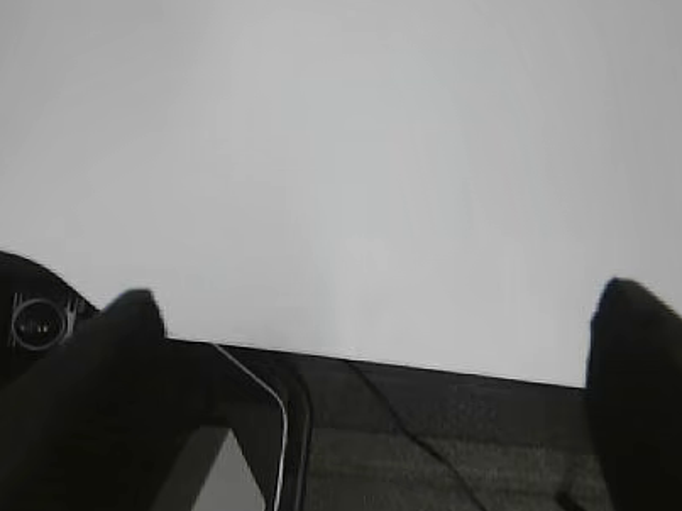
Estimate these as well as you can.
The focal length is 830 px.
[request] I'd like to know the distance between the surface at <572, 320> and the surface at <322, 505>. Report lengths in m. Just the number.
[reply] 0.683
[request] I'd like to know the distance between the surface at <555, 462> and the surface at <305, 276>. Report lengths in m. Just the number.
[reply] 0.701
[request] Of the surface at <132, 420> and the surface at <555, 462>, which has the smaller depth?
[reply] surface at <132, 420>
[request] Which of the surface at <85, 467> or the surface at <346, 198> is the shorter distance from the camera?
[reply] surface at <85, 467>
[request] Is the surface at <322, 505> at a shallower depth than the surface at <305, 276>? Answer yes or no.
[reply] no
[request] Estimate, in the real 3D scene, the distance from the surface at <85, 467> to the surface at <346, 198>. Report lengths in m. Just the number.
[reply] 0.225
